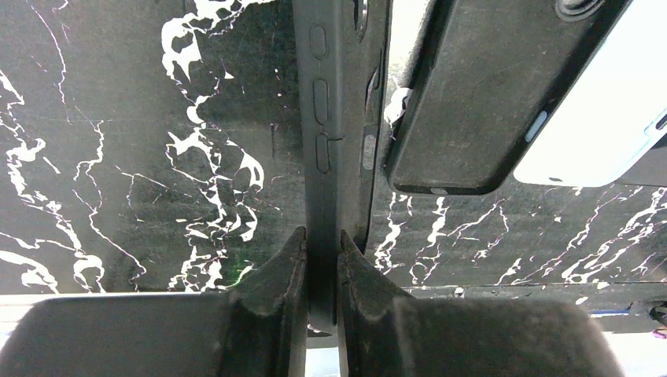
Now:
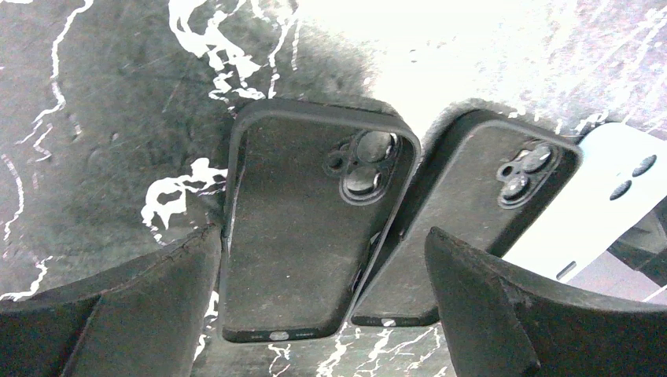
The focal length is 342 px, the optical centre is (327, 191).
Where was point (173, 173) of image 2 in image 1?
[178, 11]
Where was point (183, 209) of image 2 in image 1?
[199, 56]
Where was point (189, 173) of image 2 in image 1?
[193, 10]
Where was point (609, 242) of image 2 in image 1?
out of view
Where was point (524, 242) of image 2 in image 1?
[602, 73]
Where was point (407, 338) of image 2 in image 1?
[467, 217]
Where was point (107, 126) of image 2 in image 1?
out of view
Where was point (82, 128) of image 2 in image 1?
out of view
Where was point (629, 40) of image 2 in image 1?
out of view
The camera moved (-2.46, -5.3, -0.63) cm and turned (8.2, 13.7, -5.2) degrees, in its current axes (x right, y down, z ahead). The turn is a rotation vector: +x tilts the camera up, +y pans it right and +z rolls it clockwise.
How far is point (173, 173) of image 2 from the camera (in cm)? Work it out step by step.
In image 1: (178, 11)
Lens distortion: small
With the camera's turn undone = (178, 11) rotated by (-8.2, -13.7, 5.2) degrees = (100, 33)
Parallax in y = 33 - 173 = -140 px
Pixels from centre = 33 - 191 = -158 px
Depth = (focal length · move down - pixels from centre · move ahead) / parallax = (342 · (-5.3) - (-158) · (-0.63)) / (-140) = (-1812.6 - 99.54) / (-140) = -1912.14 / (-140) = 13.7 cm
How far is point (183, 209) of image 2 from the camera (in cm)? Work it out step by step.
In image 1: (199, 56)
Lens distortion: small
With the camera's turn undone = (199, 56) rotated by (-8.2, -13.7, 5.2) degrees = (117, 82)
Parallax in y = 82 - 209 = -127 px
Pixels from centre = 82 - 191 = -109 px
Depth = (focal length · move down - pixels from centre · move ahead) / parallax = (342 · (-5.3) - (-109) · (-0.63)) / (-127) = (-1812.6 - 68.67) / (-127) = -1881.27 / (-127) = 14.8 cm
